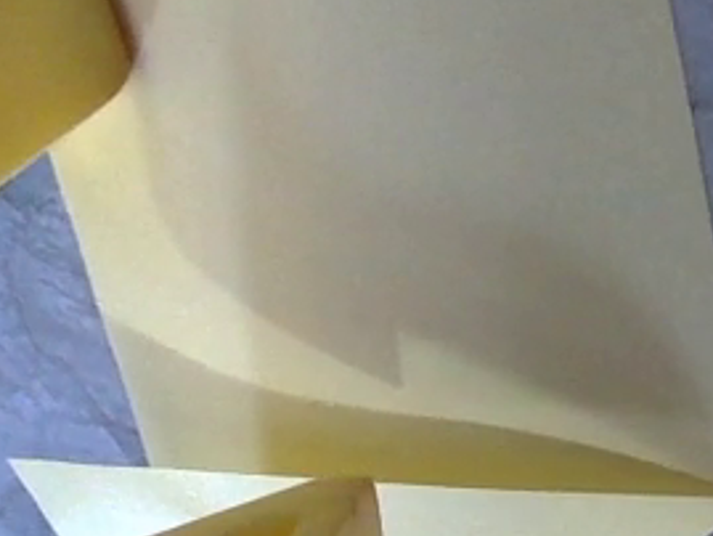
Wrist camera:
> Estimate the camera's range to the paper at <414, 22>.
9.0 cm
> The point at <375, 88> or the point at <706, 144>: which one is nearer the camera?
the point at <706, 144>
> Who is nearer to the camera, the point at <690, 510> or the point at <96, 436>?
the point at <690, 510>
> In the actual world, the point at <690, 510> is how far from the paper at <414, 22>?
5.2 cm
